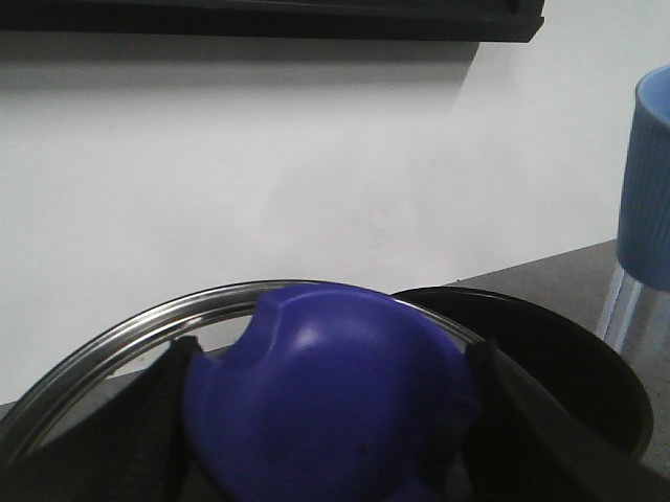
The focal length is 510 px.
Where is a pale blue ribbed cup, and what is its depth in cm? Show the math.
Position in the image: (643, 243)
Edges: (643, 77), (643, 282)
Size in pixels = 282 − 77 = 205 px
Actual size ≈ 11.4 cm
Distance from the camera = focal length × actual size / size in pixels = 510 × 11.4 / 205 = 28.4 cm
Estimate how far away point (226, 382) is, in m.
0.10
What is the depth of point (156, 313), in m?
0.18
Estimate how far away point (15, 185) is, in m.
0.38
